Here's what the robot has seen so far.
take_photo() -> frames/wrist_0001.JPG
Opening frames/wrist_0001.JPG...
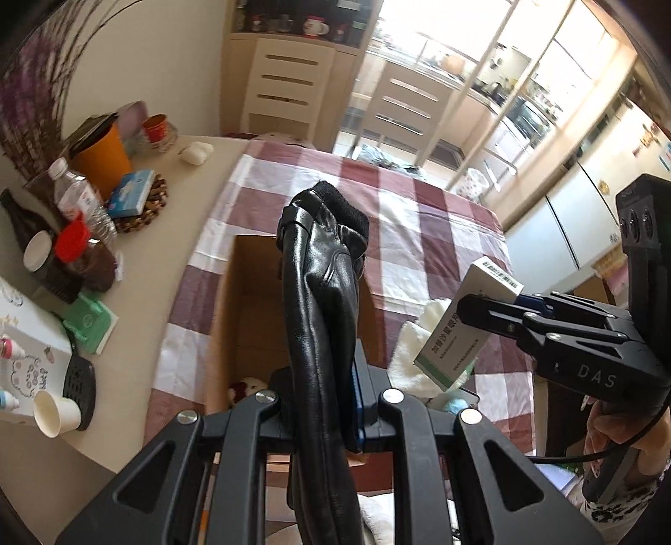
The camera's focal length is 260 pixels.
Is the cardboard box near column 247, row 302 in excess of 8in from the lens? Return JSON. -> {"value": true}
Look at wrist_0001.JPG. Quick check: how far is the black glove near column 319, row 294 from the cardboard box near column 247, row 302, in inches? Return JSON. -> {"value_in": 11.9}
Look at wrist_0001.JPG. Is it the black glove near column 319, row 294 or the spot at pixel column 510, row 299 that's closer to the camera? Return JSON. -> {"value": "black glove near column 319, row 294"}
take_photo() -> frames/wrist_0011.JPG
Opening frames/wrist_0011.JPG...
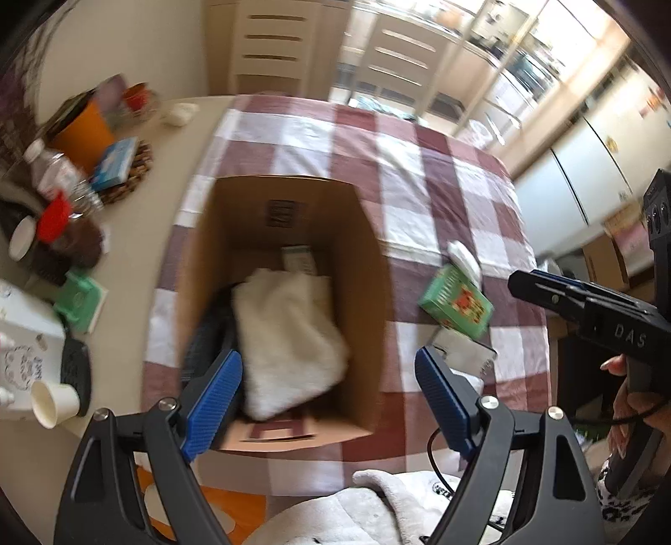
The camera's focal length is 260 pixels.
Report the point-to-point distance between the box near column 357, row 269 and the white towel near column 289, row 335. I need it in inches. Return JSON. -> {"value_in": 3.7}
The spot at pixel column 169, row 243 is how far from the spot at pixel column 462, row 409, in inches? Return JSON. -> {"value_in": 14.9}
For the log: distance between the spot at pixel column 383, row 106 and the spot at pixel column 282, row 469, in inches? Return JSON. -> {"value_in": 54.3}
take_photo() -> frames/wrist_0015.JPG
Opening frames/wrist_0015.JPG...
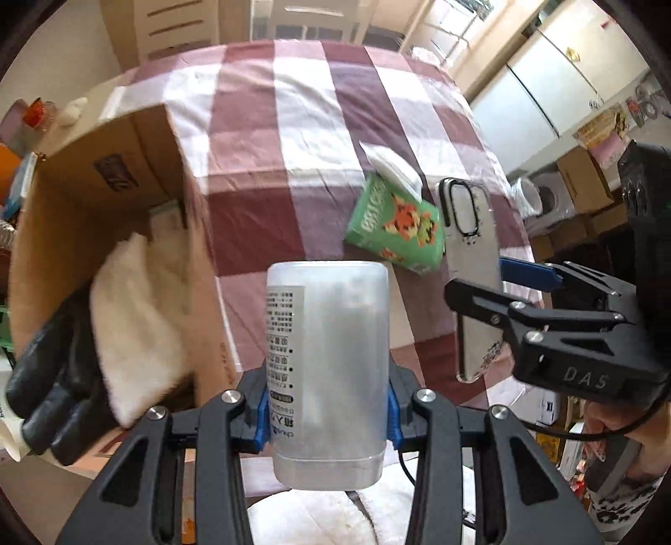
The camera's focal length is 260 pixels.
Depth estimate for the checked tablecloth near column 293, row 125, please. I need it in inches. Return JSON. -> {"value_in": 13.2}
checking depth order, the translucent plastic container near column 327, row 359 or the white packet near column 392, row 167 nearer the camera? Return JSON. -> {"value": "translucent plastic container"}
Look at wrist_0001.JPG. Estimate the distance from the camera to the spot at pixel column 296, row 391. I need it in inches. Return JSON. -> {"value_in": 2.9}
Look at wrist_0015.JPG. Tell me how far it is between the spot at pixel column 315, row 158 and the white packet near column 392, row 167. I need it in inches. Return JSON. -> {"value_in": 5.0}
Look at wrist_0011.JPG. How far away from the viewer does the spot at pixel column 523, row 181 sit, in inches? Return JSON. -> {"value_in": 46.5}
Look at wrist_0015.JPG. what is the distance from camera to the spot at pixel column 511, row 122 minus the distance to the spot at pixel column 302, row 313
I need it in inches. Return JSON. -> {"value_in": 31.1}
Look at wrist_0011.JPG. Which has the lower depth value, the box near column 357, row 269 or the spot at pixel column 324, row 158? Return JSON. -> {"value": "box near column 357, row 269"}
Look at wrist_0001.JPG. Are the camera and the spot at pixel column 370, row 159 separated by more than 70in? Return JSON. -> {"value": false}
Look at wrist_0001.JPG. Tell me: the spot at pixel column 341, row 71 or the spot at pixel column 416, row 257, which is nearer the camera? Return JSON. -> {"value": "spot at pixel column 416, row 257"}
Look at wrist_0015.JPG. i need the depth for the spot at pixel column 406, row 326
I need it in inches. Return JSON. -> {"value_in": 12.2}
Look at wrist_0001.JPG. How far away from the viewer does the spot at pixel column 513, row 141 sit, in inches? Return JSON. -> {"value_in": 52.4}
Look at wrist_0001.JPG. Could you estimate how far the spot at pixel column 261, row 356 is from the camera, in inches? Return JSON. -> {"value_in": 13.9}
